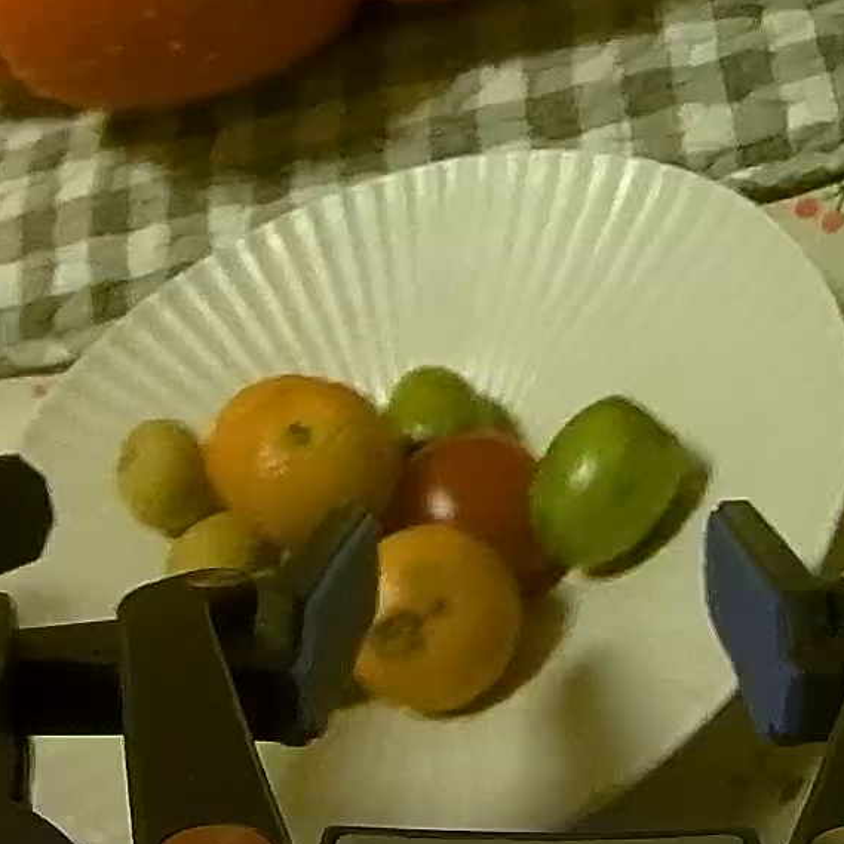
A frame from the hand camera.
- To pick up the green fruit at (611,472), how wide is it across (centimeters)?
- 3.4 cm.
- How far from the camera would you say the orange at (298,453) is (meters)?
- 0.237 m.
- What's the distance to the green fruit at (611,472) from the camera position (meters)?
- 0.215 m.
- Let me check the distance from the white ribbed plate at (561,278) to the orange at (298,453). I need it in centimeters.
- 8.4 cm.
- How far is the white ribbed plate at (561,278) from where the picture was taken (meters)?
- 0.285 m.
